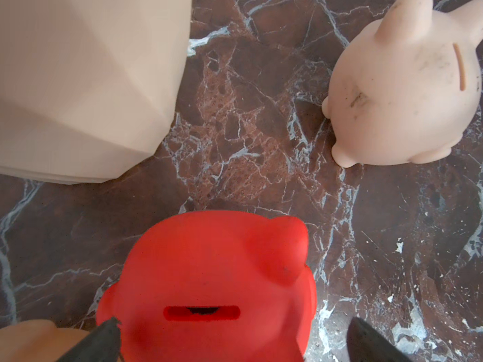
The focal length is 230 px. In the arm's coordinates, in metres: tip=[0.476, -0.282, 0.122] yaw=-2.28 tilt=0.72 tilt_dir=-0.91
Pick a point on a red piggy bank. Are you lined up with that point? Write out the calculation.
Red piggy bank: pixel (211, 300)
Where the gripper would land, going straight down: (231, 329)
Offset right in the image ≈ -0.008 m
Offset up in the image ≈ 0.011 m
Image right, in the arm's axes = (cos(yaw), sin(yaw)) = (cos(-2.28), sin(-2.28)) = (-0.651, -0.759)
Image up, in the arm's axes = (-sin(yaw), cos(yaw)) = (0.759, -0.651)
Move = offset right · image right + offset up · image up = -0.008 · (-0.651, -0.759) + 0.011 · (0.759, -0.651) = (0.014, -0.001) m
New position = tip + move = (0.476, -0.282) + (0.014, -0.001) = (0.490, -0.283) m
Length of the move = √(0.014² + (-0.001)²) = 0.014 m
Lined up (within 0.02 m)? 0.014 < 0.02, so yes
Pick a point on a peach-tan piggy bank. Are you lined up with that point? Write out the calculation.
Peach-tan piggy bank: pixel (400, 105)
Where the gripper would land, going straight down: (231, 329)
Offset right in the image ≈ 0.125 m
Offset up in the image ≈ 0.127 m
Image right, in the arm's axes = (cos(yaw), sin(yaw)) = (cos(-2.28), sin(-2.28)) = (-0.651, -0.759)
Image up, in the arm's axes = (-sin(yaw), cos(yaw)) = (0.759, -0.651)
Move = offset right · image right + offset up · image up = 0.125 · (-0.651, -0.759) + 0.127 · (0.759, -0.651) = (0.015, -0.178) m
New position = tip + move = (0.476, -0.282) + (0.015, -0.178) = (0.491, -0.460) m
Length of the move = √(0.015² + (-0.178)²) = 0.179 m
Lined up (within 0.02 m)? 0.179 ≥ 0.02, so no
